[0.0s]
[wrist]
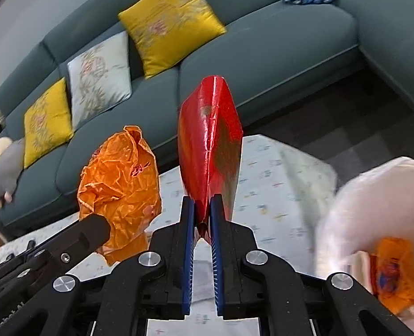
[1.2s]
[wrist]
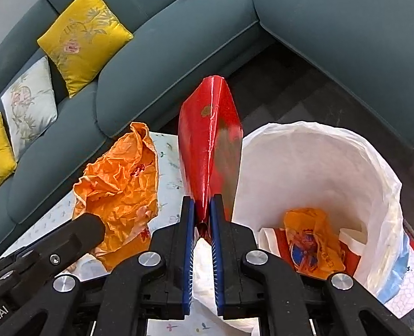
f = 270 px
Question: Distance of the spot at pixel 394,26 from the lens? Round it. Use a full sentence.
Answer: In this image, the depth of the spot at pixel 394,26 is roughly 0.38 meters.

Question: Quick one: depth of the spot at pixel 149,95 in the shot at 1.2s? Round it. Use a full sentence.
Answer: Seen from the camera, the spot at pixel 149,95 in the shot at 1.2s lies at a depth of 0.89 meters.

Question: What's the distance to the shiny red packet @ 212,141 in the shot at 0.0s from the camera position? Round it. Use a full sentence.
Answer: Looking through the camera, the shiny red packet @ 212,141 in the shot at 0.0s is about 0.14 meters away.

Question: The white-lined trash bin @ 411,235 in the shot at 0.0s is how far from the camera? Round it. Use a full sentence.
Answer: In camera coordinates, the white-lined trash bin @ 411,235 in the shot at 0.0s has a depth of 0.39 meters.

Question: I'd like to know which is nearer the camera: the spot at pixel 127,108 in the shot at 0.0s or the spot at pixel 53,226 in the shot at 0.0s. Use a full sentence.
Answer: Checking the spot at pixel 127,108 in the shot at 0.0s against the spot at pixel 53,226 in the shot at 0.0s, the one with less depth is the spot at pixel 53,226 in the shot at 0.0s.

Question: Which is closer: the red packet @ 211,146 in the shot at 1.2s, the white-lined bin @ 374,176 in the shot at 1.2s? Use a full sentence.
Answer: Out of the red packet @ 211,146 in the shot at 1.2s and the white-lined bin @ 374,176 in the shot at 1.2s, closest to the camera is the red packet.

